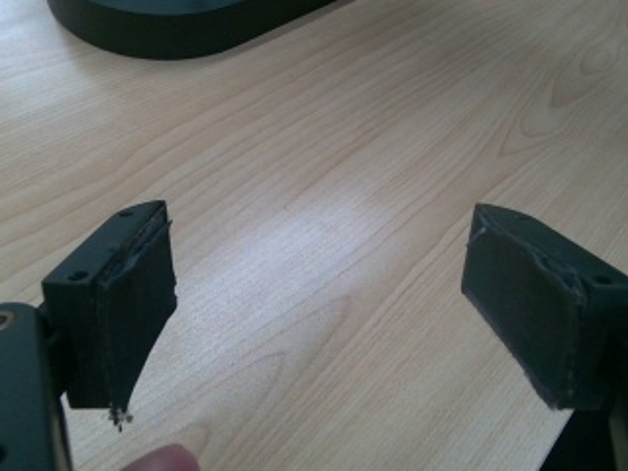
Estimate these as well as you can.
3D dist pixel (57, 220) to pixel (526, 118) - 28.0 centimeters.
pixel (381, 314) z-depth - 19.0 centimeters.
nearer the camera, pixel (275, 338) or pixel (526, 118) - Pixel (275, 338).
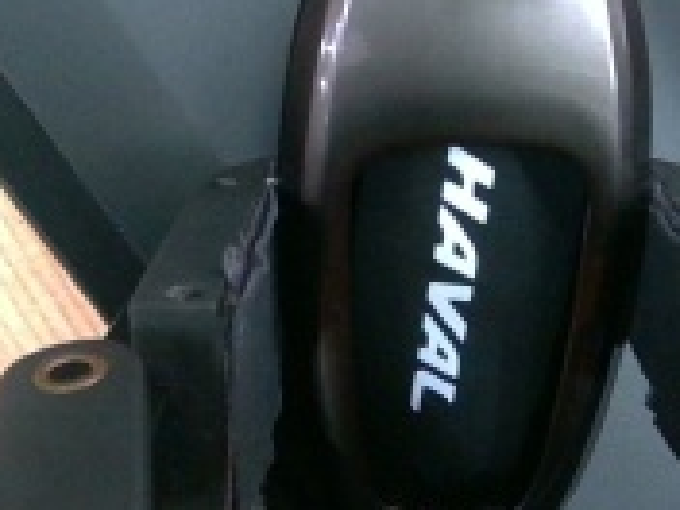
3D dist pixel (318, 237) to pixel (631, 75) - 3.6 centimeters.
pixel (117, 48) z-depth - 11.6 centimeters.
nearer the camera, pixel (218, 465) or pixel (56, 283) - Pixel (218, 465).
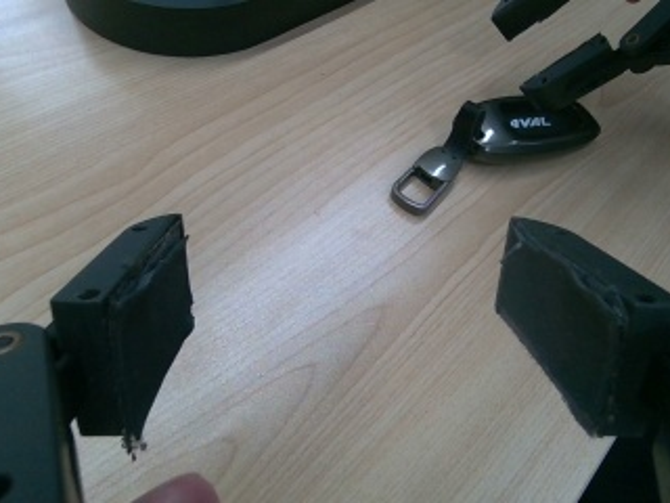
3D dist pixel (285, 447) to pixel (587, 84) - 21.3 centimeters.
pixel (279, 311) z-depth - 18.4 centimeters.
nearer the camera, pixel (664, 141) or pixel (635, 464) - Pixel (635, 464).
